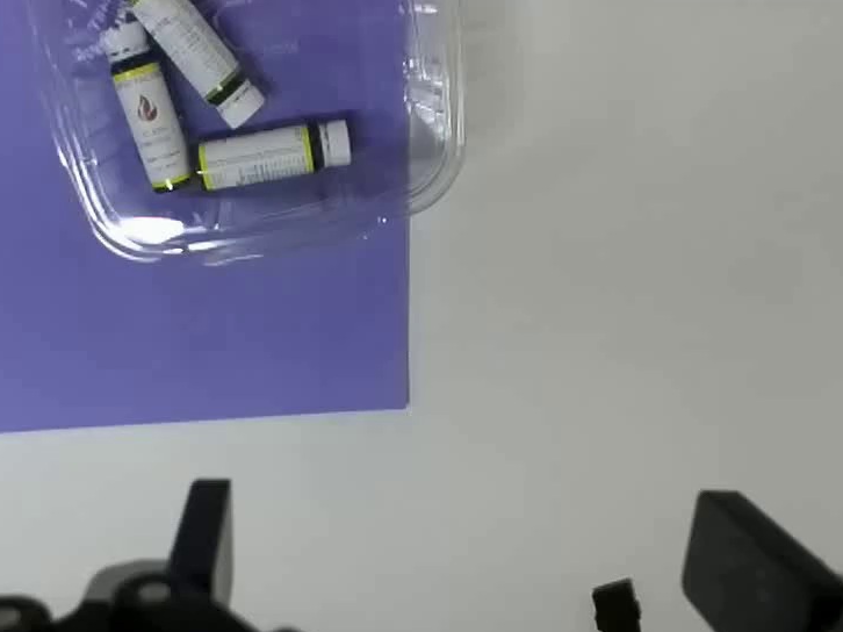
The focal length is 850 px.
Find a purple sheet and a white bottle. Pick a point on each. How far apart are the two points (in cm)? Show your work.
Purple sheet: pixel (14, 332), depth ≈ 49.6 cm
White bottle: pixel (272, 156), depth ≈ 43.2 cm
Offset across the image ≈ 17.4 cm
Depth offset = 49.6 - 43.2 = 6.4 cm
Straight-line distance = √(offset across the image² + depth offset²) = √(17.4² + 6.4²) = 18.5 cm
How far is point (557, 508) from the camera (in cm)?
56.8
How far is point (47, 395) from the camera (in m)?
0.52
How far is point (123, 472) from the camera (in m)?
0.54
